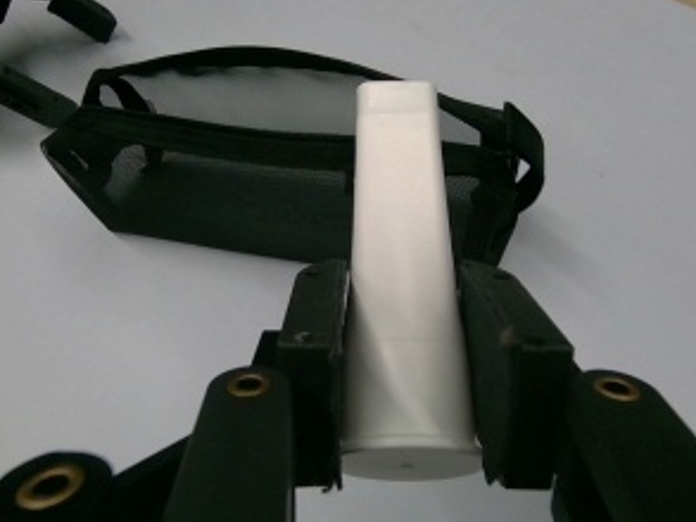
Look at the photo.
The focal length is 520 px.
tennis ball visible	no
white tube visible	yes
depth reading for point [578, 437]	0.06 metres
